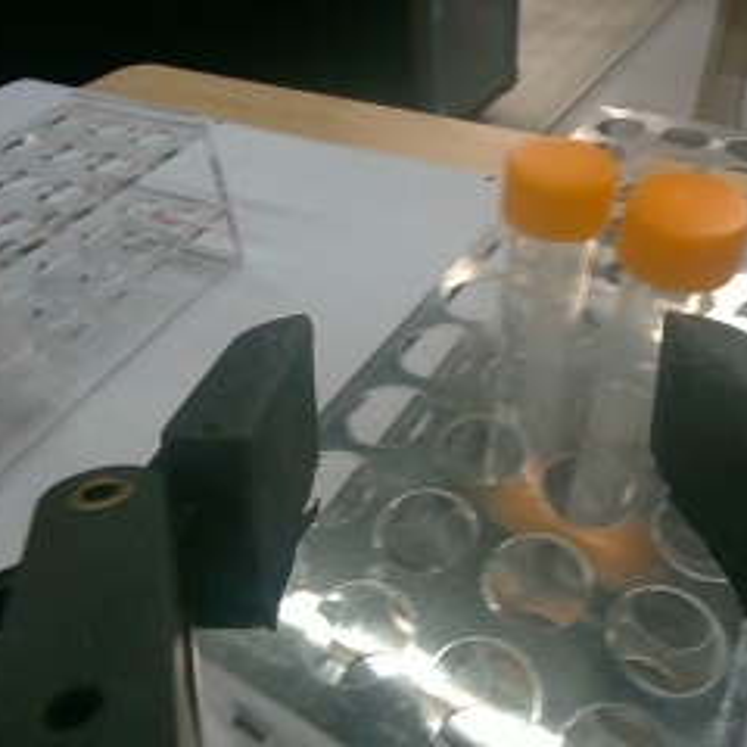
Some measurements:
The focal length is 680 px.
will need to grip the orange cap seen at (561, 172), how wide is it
Roughly 1.9 centimetres
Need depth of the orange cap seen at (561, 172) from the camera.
Roughly 12.0 centimetres
